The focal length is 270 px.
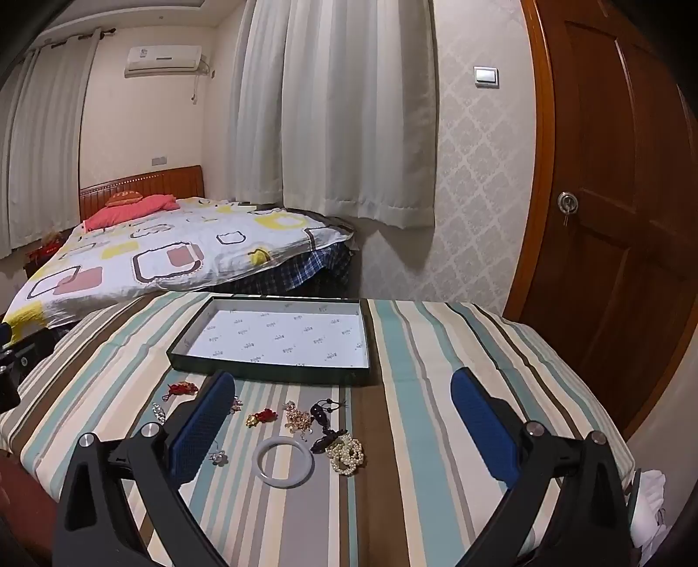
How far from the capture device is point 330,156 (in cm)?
99.7

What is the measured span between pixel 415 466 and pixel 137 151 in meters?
3.095

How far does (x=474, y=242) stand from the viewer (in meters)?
0.839

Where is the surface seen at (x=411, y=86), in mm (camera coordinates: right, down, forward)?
(248, -738, 683)

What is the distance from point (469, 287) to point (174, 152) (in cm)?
293.2

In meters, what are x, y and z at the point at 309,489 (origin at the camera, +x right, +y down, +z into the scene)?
(-0.034, 0.205, 0.234)

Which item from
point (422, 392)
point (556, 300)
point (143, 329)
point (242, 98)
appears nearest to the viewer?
point (422, 392)

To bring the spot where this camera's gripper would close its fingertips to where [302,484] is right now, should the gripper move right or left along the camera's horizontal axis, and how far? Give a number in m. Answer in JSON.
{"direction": "left", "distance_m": 0.042}

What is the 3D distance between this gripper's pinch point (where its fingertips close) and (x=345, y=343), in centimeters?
35.3

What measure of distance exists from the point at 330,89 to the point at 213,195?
1.958m

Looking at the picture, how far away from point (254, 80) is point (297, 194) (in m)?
0.923

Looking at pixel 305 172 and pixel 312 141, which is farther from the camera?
pixel 305 172

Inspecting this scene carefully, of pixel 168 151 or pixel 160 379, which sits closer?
pixel 160 379

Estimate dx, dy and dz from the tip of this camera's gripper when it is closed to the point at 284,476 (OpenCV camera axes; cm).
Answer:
(-6.4, 16.1, 11.6)

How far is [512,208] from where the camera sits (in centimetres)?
70.3

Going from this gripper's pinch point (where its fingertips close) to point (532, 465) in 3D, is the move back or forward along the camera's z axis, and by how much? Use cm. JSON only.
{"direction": "back", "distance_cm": 8.2}

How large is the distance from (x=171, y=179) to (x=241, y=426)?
2.812m

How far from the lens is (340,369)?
0.370m

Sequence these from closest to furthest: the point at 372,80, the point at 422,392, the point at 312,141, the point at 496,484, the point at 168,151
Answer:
the point at 496,484
the point at 422,392
the point at 372,80
the point at 312,141
the point at 168,151

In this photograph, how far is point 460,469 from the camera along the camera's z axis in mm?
248

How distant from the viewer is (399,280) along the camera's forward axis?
3.678 ft

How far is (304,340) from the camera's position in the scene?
481 millimetres

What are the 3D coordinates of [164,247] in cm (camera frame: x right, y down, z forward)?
(-66.1, -19.3, 83.5)

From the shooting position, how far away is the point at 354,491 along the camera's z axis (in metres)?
0.233

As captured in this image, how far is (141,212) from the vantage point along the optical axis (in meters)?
1.644

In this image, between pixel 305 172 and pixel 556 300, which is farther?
pixel 305 172

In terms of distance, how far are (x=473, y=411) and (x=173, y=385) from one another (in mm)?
408
